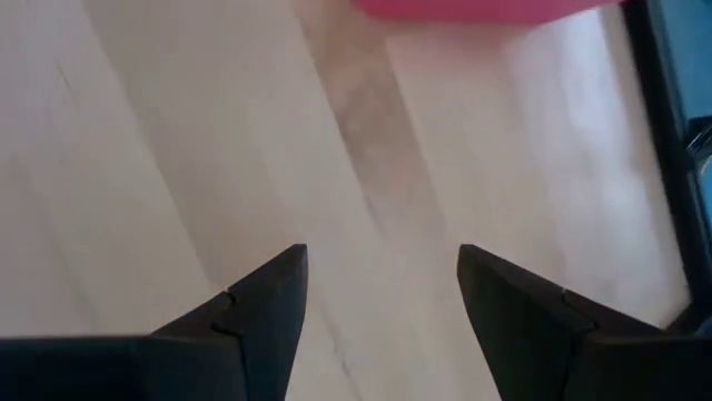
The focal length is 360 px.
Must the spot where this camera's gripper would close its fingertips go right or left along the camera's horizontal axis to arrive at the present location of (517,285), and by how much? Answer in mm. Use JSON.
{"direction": "right", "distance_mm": 24}

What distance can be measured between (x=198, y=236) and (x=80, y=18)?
4.29 inches

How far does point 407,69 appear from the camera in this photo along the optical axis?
0.738ft

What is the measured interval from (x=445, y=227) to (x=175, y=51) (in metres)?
0.183

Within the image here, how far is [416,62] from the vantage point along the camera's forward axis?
0.746ft

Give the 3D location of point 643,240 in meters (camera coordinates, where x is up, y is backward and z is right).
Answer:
(-0.037, -0.328, 0.265)

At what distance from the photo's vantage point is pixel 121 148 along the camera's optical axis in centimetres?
16.4

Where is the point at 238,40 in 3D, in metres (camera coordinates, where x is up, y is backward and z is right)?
(0.082, -0.186, -0.060)

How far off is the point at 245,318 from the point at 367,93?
175mm

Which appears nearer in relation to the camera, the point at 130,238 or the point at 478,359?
the point at 130,238

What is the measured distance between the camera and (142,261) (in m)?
0.167

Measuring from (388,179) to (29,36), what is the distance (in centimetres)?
18.1

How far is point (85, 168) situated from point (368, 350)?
6.84 inches

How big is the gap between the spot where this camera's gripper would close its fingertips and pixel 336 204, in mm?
100

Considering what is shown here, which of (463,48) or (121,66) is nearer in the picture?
(121,66)

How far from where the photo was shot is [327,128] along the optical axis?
0.204 meters

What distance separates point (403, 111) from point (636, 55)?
254mm

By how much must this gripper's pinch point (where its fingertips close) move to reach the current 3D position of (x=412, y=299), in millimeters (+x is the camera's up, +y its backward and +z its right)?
(-44, -117, 25)

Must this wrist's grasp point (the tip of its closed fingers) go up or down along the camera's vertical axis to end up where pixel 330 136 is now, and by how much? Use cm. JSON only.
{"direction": "up", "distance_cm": 5.4}

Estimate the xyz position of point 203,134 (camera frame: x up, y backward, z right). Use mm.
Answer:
(32, -178, -75)

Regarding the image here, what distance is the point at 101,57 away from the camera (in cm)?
16.0

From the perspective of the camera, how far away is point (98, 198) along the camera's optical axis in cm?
16.0

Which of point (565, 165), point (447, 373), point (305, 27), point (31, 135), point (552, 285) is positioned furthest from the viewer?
point (565, 165)

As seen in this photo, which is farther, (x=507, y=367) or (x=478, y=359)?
(x=478, y=359)

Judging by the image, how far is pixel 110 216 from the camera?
0.531 ft

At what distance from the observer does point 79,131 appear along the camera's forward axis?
157 mm

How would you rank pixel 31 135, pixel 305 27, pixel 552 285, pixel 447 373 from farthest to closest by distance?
pixel 447 373, pixel 305 27, pixel 31 135, pixel 552 285
